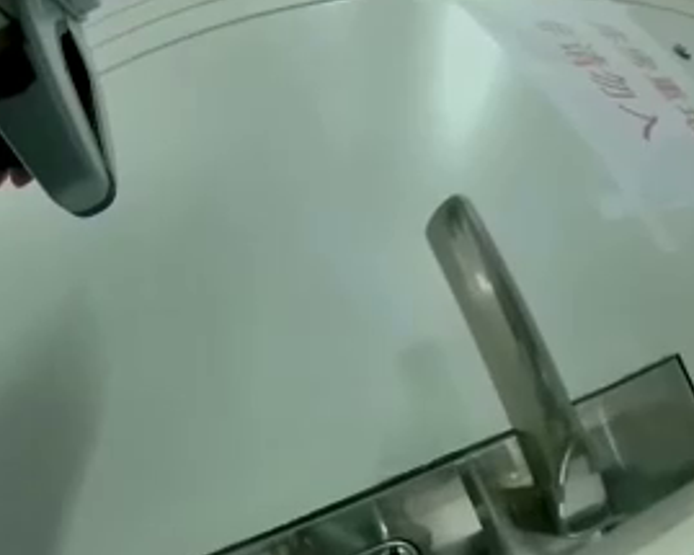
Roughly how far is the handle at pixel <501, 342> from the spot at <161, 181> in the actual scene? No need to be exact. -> 0.25 meters
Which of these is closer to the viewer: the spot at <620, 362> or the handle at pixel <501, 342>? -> The handle at pixel <501, 342>
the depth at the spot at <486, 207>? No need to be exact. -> 0.24 meters
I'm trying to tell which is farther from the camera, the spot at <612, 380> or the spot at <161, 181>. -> The spot at <161, 181>
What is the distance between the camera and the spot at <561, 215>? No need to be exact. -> 0.24 meters
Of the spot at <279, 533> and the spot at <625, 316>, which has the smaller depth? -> The spot at <279, 533>
